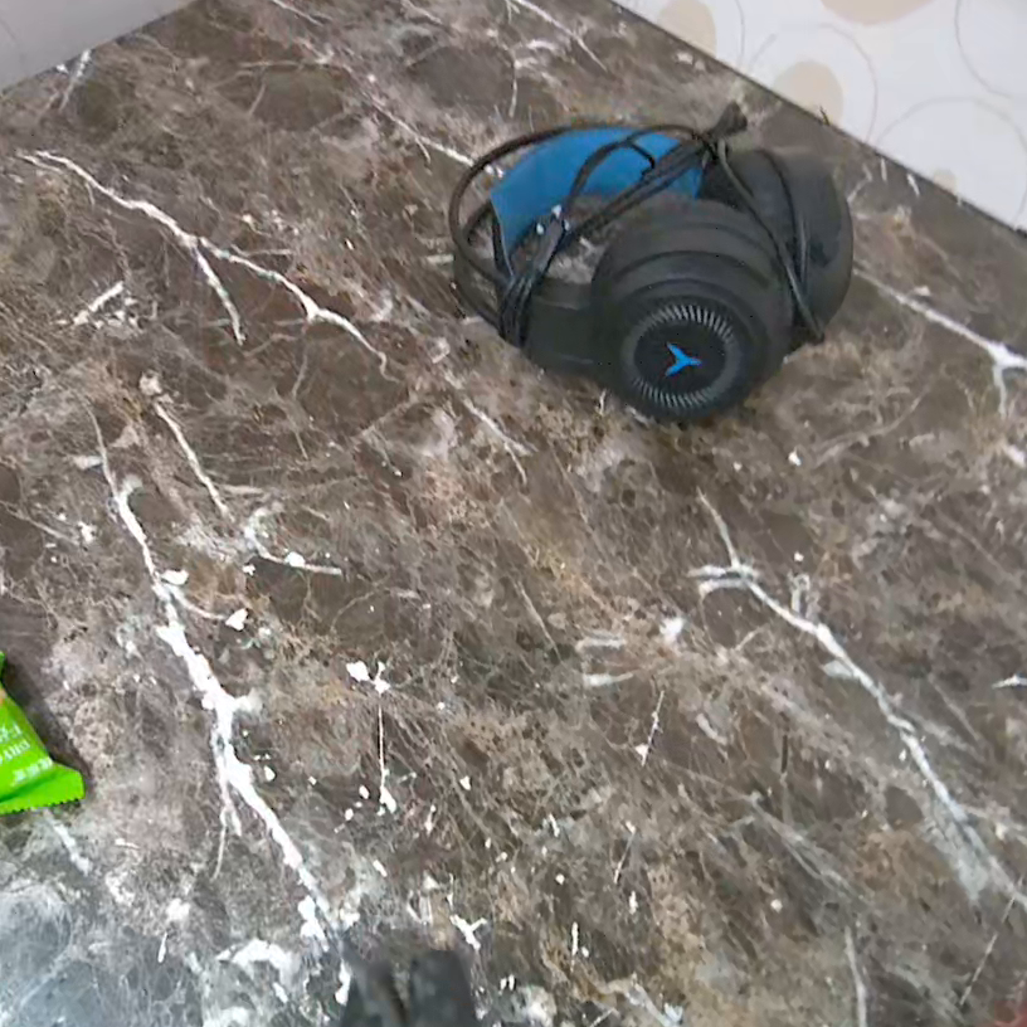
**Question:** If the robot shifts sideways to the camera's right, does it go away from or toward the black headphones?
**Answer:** Toward.

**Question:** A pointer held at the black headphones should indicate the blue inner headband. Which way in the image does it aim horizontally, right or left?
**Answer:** Left.

